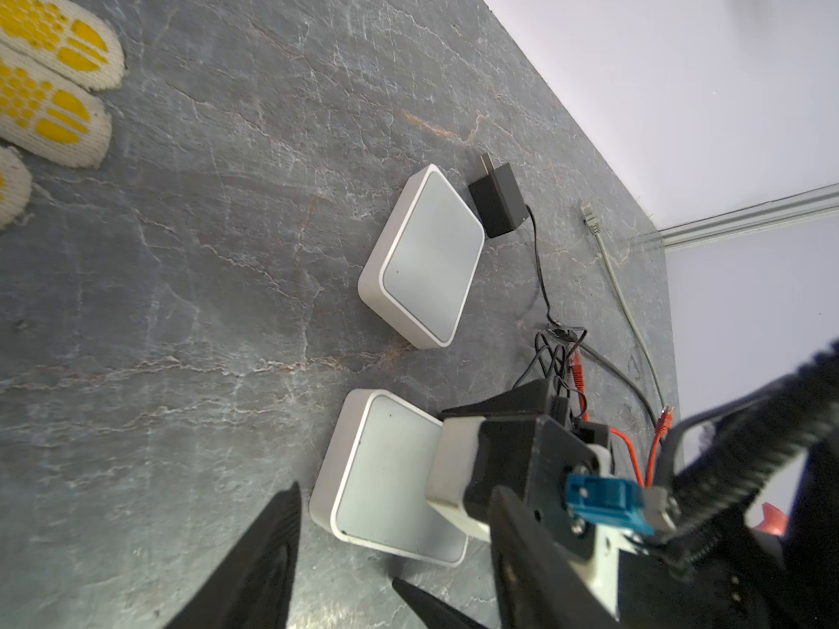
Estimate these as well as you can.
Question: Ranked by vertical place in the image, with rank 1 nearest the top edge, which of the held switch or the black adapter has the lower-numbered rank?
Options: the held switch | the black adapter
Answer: the black adapter

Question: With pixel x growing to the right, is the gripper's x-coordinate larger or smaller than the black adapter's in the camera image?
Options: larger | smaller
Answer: smaller

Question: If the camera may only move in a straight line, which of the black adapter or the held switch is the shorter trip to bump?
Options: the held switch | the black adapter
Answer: the held switch

